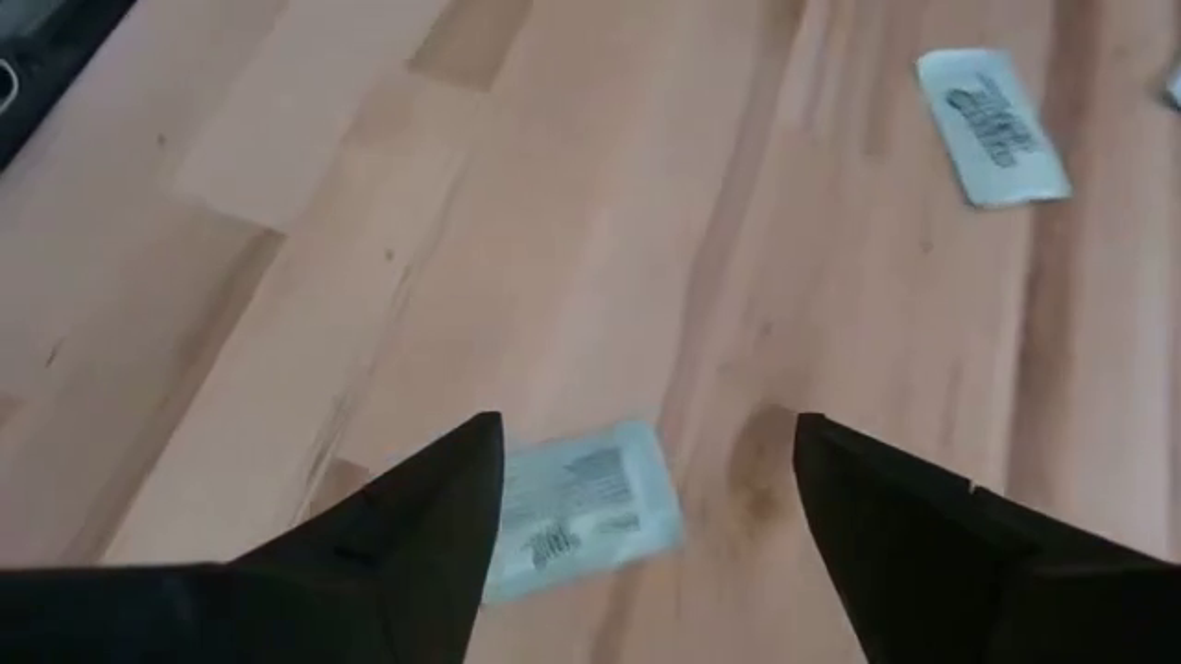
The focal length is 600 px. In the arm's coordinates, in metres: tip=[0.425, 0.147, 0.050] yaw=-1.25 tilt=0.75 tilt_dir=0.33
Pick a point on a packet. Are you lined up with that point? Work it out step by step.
Packet: at (576, 506)
Going straight down, the gripper lands at: (645, 478)
Error right in the picture ~ -0.017 m
Error up in the picture ~ -0.008 m
Picture right, in the arm's axes = (cos(yaw), sin(yaw)) = (cos(-1.25), sin(-1.25)) = (0.315, -0.949)
Picture up, in the arm's axes = (-sin(yaw), cos(yaw)) = (0.949, 0.315)
Move = error right * picture right + error up * picture up = -0.017 * (0.315, -0.949) + (-0.008) * (0.949, 0.315) = (-0.013, 0.014) m
Target = tip + move = (0.425, 0.147) + (-0.013, 0.014) = (0.412, 0.161) m
Length of the move = sqrt((-0.013)**2 + 0.014**2) = 0.019 m
Lined up (within 0.02 m)? 0.019 < 0.02, so yes
